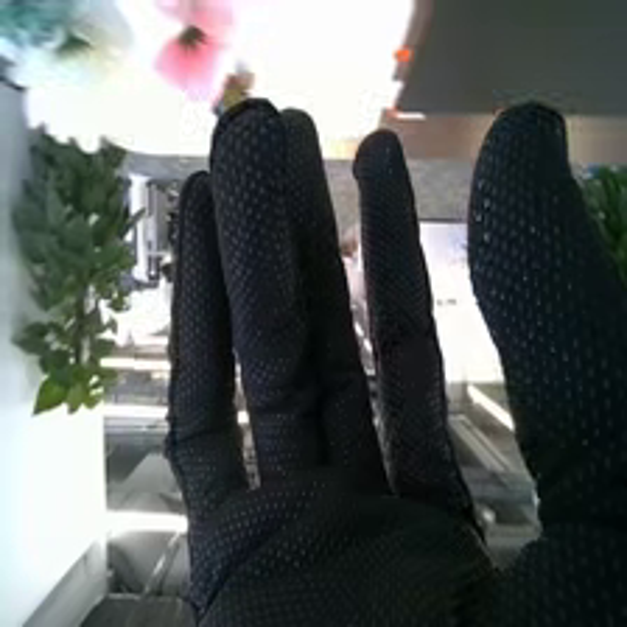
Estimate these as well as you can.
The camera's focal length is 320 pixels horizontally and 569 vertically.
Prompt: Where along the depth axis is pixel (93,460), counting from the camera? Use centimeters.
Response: Around 312.2 cm.

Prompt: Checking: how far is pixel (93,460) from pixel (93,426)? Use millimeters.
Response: Just about 188 mm.

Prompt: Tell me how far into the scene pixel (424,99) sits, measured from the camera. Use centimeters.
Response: About 26.7 cm from the camera.

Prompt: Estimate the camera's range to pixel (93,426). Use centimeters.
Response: That's 312.3 cm.

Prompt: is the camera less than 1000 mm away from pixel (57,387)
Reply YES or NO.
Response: NO

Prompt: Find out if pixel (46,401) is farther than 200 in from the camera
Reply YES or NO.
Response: NO

